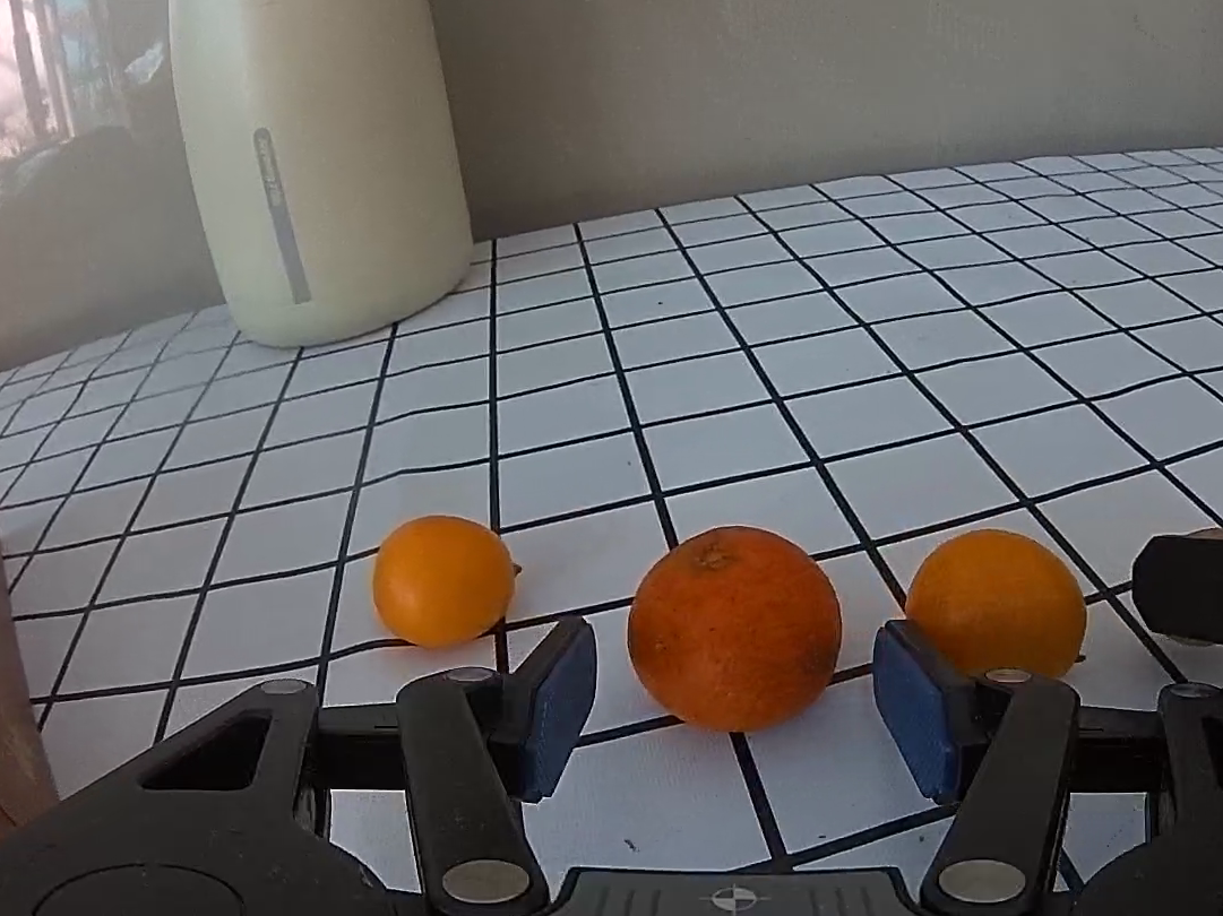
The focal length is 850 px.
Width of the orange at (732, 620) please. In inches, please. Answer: 1.6 inches
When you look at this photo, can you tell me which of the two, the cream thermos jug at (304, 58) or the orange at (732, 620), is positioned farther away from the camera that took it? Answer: the cream thermos jug
